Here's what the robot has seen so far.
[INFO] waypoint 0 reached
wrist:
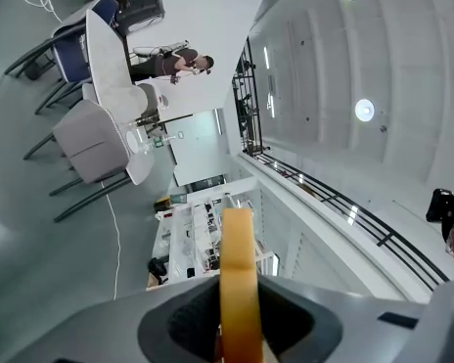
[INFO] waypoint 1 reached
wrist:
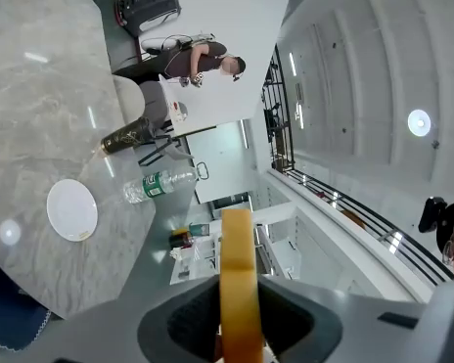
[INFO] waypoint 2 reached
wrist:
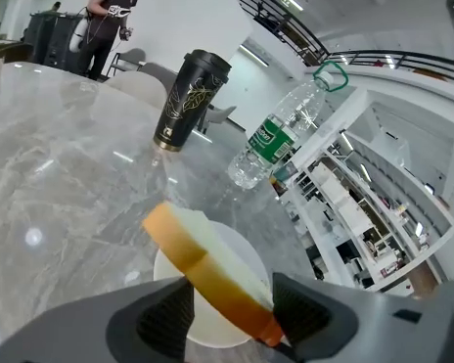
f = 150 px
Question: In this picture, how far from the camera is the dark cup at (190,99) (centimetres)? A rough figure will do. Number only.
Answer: 24

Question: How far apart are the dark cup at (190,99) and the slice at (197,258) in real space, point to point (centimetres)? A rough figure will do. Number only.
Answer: 25

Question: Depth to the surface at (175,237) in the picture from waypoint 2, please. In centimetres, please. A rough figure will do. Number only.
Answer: 9

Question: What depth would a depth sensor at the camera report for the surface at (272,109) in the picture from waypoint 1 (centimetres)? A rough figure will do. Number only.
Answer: 439

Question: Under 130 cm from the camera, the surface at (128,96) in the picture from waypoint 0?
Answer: Yes.

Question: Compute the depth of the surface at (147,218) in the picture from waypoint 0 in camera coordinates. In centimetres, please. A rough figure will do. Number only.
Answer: 233

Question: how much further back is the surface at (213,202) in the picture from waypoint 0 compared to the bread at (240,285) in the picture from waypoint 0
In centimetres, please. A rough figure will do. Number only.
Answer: 323

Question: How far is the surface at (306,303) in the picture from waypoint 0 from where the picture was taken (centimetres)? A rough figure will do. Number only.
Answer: 5

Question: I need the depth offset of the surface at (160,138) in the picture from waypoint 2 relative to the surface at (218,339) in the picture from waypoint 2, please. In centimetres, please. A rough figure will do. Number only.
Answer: 19

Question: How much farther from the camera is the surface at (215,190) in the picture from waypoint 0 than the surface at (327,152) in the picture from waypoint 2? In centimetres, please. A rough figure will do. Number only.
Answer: 151

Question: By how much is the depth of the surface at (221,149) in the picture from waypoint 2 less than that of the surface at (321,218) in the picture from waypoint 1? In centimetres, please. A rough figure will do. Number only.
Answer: 158

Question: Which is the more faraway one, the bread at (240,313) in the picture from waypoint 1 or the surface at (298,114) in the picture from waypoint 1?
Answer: surface at (298,114) in the picture from waypoint 1

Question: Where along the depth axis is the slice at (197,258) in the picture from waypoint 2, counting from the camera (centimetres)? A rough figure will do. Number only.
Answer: 8

